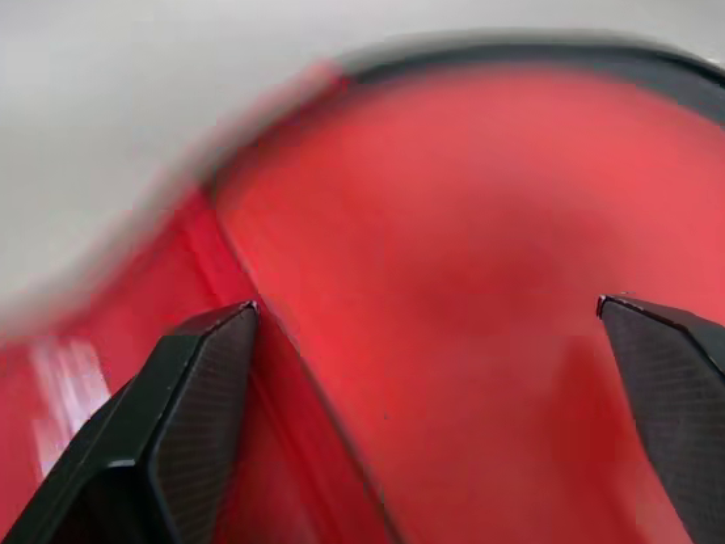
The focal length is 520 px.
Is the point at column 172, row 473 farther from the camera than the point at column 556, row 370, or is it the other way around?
the point at column 556, row 370

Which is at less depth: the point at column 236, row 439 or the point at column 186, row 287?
the point at column 236, row 439

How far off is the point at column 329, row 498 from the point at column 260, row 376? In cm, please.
2.6 cm

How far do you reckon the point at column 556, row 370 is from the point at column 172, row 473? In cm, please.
6.3 cm

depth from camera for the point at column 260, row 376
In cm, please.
9.9 cm

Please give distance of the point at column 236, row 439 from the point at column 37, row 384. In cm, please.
4.4 cm

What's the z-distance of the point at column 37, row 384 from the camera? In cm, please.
9.8 cm

